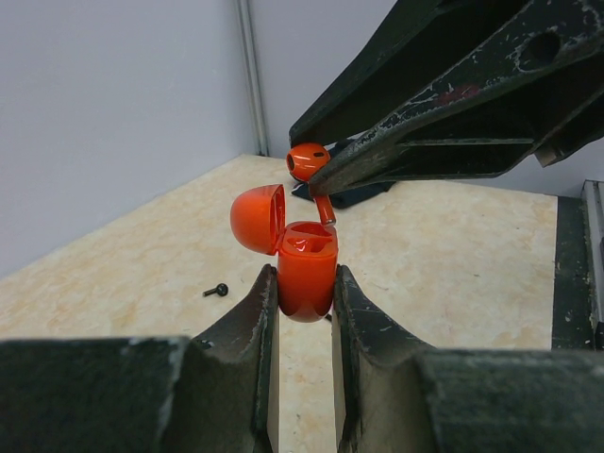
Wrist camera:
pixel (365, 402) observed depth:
62 mm
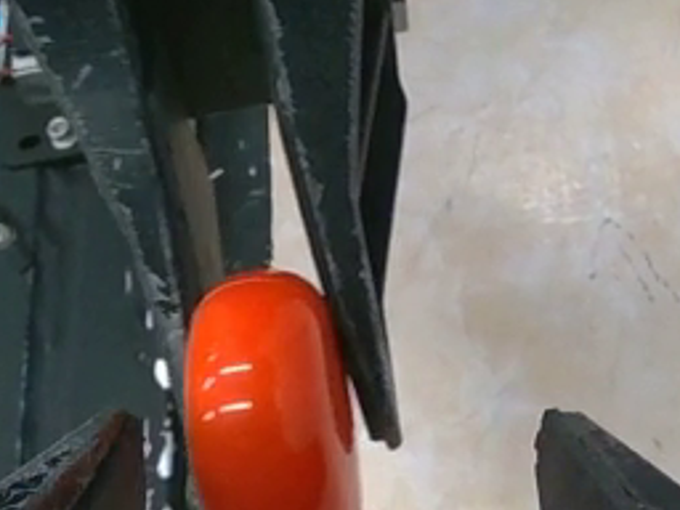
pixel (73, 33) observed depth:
153 mm
